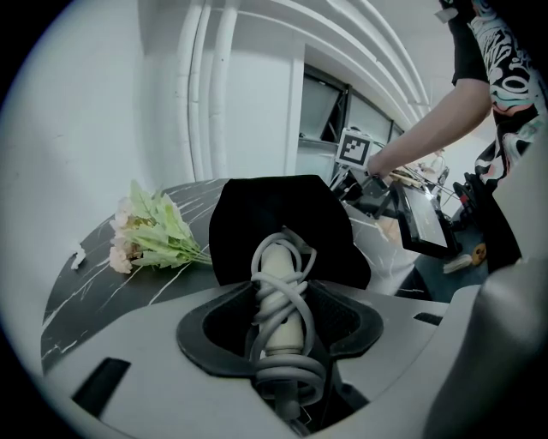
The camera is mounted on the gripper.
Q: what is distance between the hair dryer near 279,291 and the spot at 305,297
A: 2.3 cm
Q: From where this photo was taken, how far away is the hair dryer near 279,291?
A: 8.3 cm
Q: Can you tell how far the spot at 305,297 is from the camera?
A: 8.9 cm
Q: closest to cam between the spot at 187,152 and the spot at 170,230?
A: the spot at 170,230
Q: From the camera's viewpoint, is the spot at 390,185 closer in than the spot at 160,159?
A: yep
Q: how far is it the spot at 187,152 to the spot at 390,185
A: 81.8 cm
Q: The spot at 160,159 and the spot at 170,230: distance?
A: 78.1 cm
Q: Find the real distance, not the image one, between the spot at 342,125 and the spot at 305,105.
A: 55.9 cm
